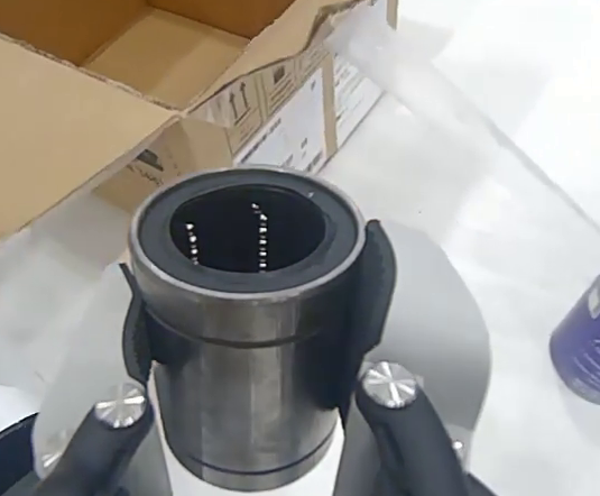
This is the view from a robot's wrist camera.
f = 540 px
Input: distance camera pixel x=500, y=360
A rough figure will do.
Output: 0.35 m
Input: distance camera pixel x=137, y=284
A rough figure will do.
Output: 0.11 m
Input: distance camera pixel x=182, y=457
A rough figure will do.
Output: 0.13 m
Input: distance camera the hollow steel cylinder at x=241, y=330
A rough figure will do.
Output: 0.10 m
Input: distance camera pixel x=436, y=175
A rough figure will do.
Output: 0.44 m
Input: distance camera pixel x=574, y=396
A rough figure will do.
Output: 0.34 m
